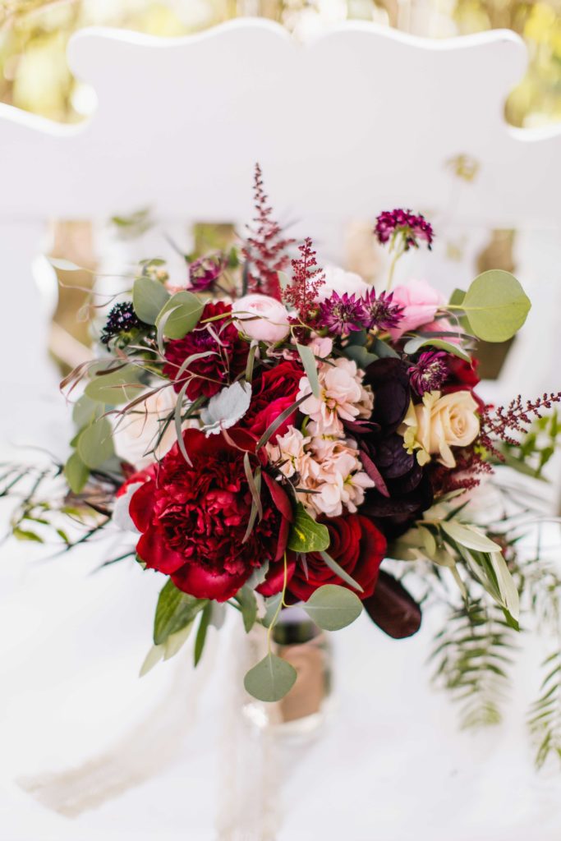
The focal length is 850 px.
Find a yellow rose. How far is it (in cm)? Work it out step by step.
Location: (440, 425)
Edges: (406, 448), (475, 402)
Apparent span = √((475 - 406)² + (448 - 402)²) = 83 px
Physical span ≈ 5.1 cm
Depth = focal length × physical span / apparent span = 850 × 5.1 / 83 = 52.2 cm
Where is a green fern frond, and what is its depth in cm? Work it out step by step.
Location: (475, 661)
Edges: (472, 602), (478, 727)
Apparent span = √((478 - 472)² + (727 - 602)²) = 125 px
Physical span ≈ 9.9 cm
Depth = focal length × physical span / apparent span = 850 × 9.9 / 125 = 67.3 cm
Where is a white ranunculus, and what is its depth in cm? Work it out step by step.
Location: (145, 429)
Edges: (126, 460), (171, 386)
Apparent span = √((171 - 126)² + (460 - 386)²) = 87 px
Physical span ≈ 5.7 cm
Depth = focal length × physical span / apparent span = 850 × 5.7 / 87 = 55.7 cm
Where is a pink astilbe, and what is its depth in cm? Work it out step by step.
Location: (264, 246)
Edges: (257, 164), (268, 293)
Apparent span = √((268 - 257)² + (293 - 164)²) = 129 px
Physical span ≈ 9.3 cm
Depth = focal length × physical span / apparent span = 850 × 9.3 / 129 = 61.3 cm
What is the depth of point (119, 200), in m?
0.89
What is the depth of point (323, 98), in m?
0.83
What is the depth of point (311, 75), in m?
0.81
